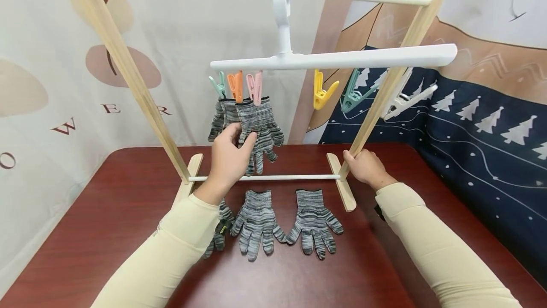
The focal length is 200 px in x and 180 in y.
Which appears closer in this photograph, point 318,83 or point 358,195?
point 318,83

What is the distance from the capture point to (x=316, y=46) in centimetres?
45.8

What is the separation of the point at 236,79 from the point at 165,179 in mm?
372

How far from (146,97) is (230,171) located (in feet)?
0.640

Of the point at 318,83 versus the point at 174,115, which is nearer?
the point at 318,83

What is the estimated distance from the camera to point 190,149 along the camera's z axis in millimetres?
711

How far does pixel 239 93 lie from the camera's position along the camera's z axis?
1.240 ft

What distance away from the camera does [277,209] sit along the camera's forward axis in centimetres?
50.5

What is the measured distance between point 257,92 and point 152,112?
192 mm

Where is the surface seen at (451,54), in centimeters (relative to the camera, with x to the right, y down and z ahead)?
(14.9, -9.6, 17.6)

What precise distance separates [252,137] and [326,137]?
0.372m

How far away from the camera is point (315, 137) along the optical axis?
0.685 meters

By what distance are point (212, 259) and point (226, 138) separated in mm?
278

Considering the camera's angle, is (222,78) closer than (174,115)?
Yes

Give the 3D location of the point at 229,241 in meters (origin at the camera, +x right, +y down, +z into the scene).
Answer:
(-0.111, 0.209, 0.431)

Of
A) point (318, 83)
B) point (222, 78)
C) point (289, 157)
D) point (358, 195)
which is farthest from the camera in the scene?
point (289, 157)

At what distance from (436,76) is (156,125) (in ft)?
2.273

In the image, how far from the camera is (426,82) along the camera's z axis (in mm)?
558

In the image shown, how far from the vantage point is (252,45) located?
0.432m

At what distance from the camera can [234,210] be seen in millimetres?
484

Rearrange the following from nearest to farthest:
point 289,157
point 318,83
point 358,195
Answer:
point 318,83, point 358,195, point 289,157

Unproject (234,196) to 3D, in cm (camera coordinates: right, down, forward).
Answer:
(-12.2, 12.3, 52.3)

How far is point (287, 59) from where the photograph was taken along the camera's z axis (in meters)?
0.276
